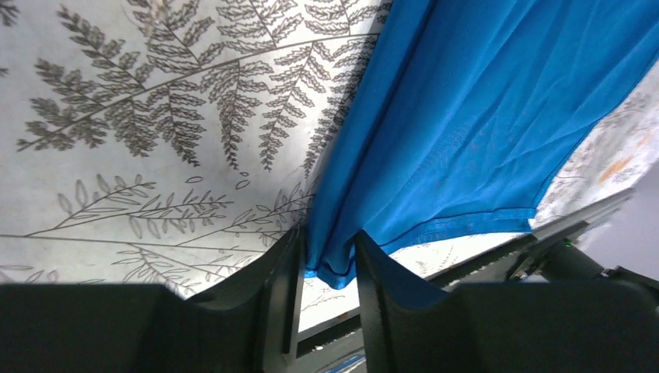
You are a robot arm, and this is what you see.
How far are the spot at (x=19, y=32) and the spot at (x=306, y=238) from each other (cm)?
11.3 centimetres
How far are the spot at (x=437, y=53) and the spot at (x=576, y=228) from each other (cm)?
51.1 centimetres
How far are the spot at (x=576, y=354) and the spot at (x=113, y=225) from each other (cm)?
11.3 centimetres
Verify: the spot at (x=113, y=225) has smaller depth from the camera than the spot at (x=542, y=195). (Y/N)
Y
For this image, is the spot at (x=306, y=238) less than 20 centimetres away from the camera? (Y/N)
Y
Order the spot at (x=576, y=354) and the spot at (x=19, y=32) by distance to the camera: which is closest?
the spot at (x=576, y=354)
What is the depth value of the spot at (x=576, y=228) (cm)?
49.2 centimetres
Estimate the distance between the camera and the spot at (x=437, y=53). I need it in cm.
11.4 centimetres
